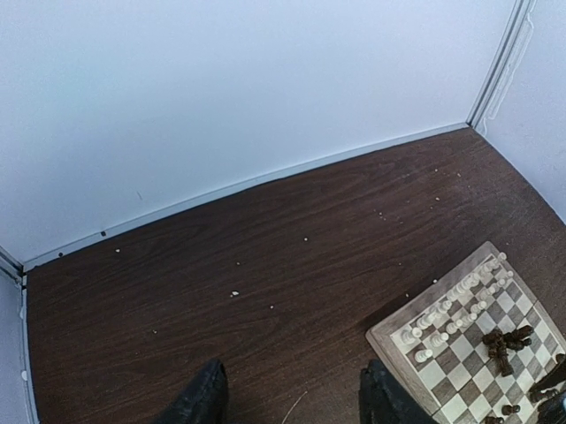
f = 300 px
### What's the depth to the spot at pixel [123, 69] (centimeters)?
30 centimeters

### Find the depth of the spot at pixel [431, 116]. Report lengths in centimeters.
66 centimeters

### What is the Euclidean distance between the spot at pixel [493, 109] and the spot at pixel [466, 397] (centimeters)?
76 centimeters

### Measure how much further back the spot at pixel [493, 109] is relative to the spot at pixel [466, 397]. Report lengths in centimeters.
39 centimeters

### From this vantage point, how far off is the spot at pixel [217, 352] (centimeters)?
35 centimeters

